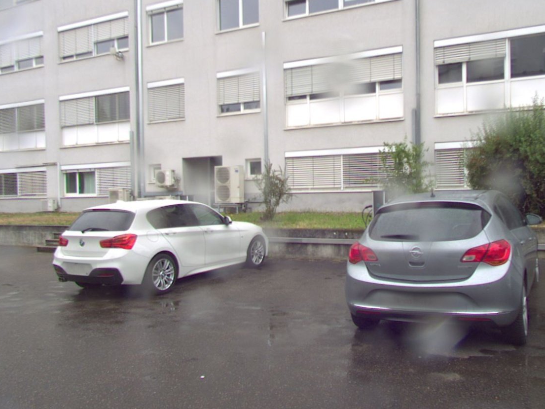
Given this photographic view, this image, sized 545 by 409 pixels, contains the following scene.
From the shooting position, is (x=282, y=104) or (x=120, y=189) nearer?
(x=282, y=104)

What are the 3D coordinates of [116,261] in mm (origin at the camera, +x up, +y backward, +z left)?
(-779, -7149, 2205)

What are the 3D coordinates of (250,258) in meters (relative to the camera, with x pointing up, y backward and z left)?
(-1.02, -9.66, 0.41)

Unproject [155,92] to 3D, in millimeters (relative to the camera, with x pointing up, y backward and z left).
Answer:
(4419, -20317, 4753)

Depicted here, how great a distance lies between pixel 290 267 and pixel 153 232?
10.7 ft

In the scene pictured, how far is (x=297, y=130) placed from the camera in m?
17.1

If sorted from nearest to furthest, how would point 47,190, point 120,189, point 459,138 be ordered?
1. point 459,138
2. point 120,189
3. point 47,190

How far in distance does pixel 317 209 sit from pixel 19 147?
16104mm

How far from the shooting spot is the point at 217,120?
61.4 ft

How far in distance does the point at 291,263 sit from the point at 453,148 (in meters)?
7.26

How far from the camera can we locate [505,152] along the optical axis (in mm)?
9794

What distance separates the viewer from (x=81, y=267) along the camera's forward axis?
7.34m

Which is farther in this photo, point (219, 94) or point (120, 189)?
point (120, 189)

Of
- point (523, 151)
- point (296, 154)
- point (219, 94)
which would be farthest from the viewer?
point (219, 94)

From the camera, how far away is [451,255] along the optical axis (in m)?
4.38

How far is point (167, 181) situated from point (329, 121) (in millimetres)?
6808

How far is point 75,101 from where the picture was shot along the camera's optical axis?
74.1 feet

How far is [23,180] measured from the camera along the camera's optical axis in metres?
24.3

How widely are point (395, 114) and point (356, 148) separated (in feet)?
5.36

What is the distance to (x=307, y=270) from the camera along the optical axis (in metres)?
9.57

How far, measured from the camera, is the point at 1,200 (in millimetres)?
25095

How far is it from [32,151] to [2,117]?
310 centimetres

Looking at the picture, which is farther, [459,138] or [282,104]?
[282,104]
